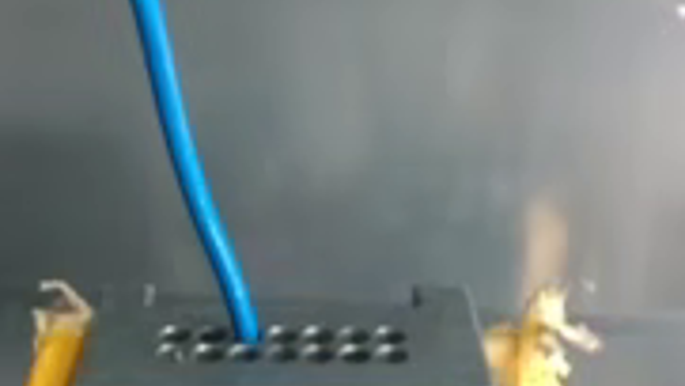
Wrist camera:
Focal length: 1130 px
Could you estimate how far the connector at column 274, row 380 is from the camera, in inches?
4.5
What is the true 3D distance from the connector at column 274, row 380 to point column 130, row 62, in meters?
0.091
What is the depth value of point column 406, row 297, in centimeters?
19.0
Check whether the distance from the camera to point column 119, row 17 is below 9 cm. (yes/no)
no
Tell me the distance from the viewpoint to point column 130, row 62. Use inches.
7.5
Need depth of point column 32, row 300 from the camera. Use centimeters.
20.0
